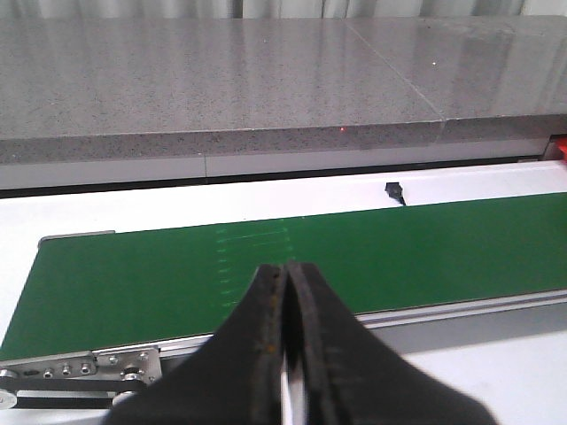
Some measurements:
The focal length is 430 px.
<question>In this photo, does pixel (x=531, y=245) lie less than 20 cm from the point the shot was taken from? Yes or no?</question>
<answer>no</answer>
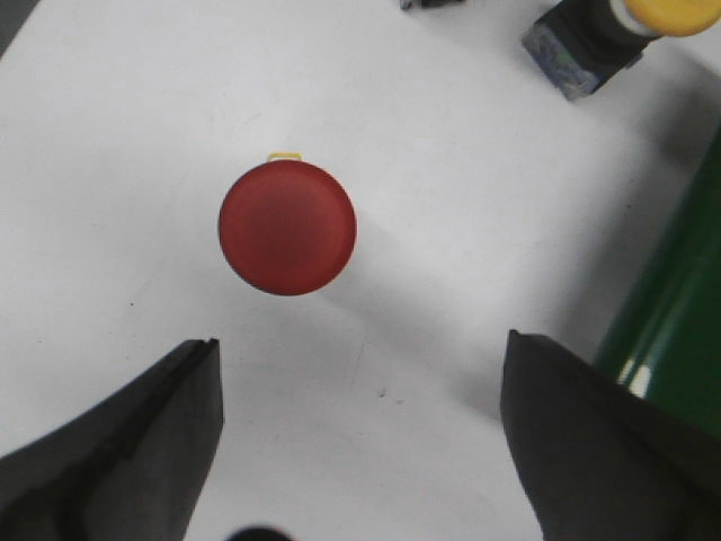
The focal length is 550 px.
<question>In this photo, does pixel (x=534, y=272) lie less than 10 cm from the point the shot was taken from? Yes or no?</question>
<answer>no</answer>
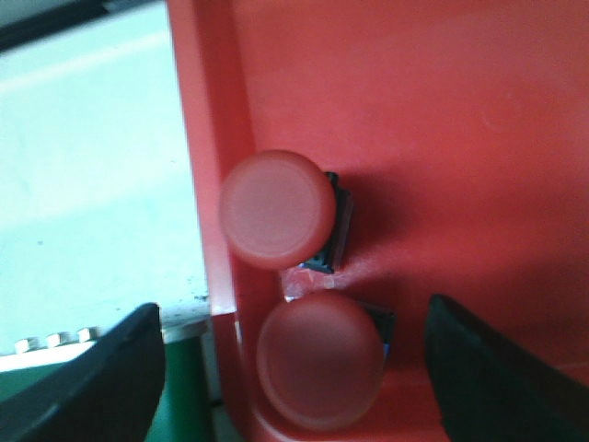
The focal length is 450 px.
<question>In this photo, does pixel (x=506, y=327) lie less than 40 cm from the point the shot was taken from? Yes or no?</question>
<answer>yes</answer>
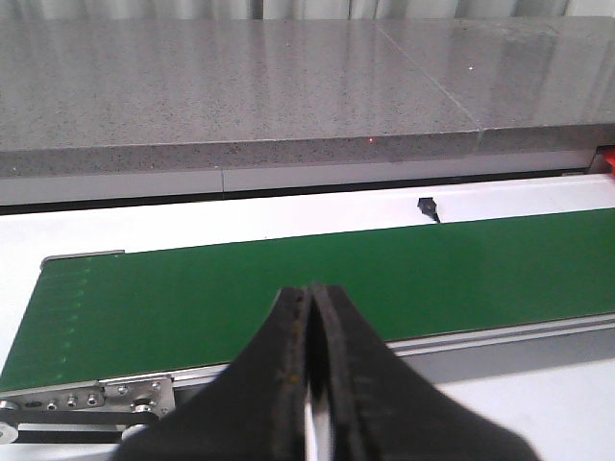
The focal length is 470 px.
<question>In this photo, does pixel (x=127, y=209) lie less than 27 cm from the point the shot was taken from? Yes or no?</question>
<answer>no</answer>
